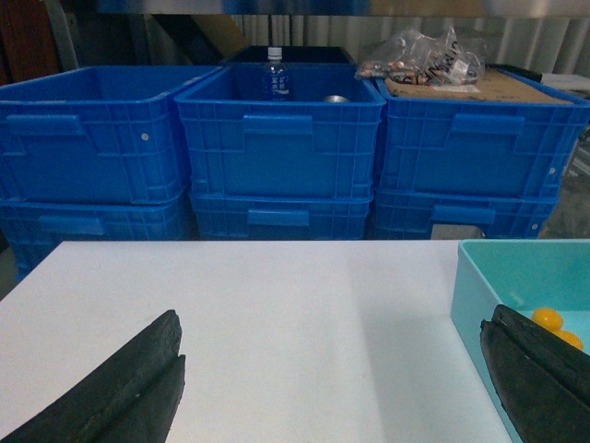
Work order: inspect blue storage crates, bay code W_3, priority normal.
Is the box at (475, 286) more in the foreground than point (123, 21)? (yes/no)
yes
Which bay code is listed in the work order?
The bay code listed is W_3.
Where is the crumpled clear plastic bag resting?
On top of the right-hand blue crate
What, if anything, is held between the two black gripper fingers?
The gripper is not holding anything.
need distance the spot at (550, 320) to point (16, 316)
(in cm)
60.1 centimeters
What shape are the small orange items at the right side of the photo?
Round, like small balls
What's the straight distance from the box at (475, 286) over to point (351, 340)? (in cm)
14.4 centimeters
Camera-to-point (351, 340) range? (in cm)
42.0 centimeters
